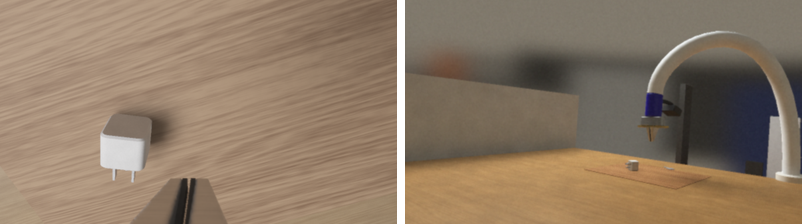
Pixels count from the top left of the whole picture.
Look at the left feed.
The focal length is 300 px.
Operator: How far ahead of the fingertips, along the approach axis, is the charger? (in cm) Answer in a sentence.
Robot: I'd say 6.8 centimetres.
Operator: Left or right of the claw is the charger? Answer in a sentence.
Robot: That's left.
